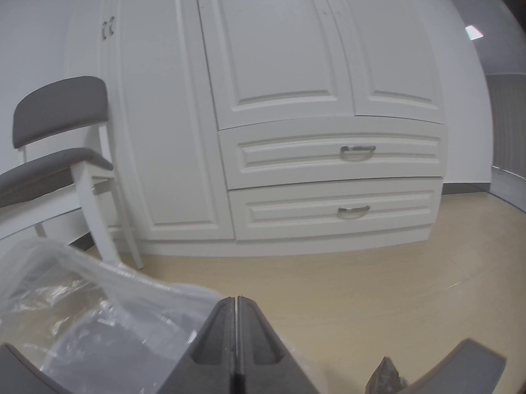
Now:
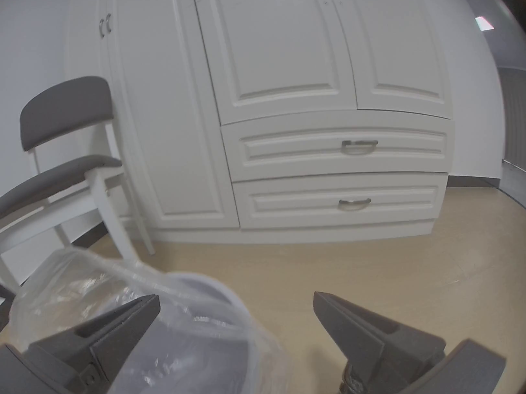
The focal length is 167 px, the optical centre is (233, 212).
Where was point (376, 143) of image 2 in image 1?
[373, 148]
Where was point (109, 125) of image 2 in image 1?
[103, 128]
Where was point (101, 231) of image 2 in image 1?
[87, 242]
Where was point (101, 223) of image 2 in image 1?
[88, 233]
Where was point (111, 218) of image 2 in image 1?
[96, 221]
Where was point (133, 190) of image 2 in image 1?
[122, 198]
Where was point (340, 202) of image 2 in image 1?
[339, 210]
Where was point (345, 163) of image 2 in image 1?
[343, 170]
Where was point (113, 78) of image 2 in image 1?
[111, 81]
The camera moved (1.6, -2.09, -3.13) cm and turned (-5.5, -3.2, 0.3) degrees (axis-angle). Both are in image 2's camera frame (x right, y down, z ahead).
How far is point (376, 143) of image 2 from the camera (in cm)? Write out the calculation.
Same point in image 1: (373, 148)
Lens distortion: too large to triangulate
Depth by eye: about 35.9 cm
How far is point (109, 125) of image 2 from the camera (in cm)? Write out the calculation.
Same point in image 1: (103, 128)
Lens distortion: too large to triangulate
Depth by eye: about 47.9 cm
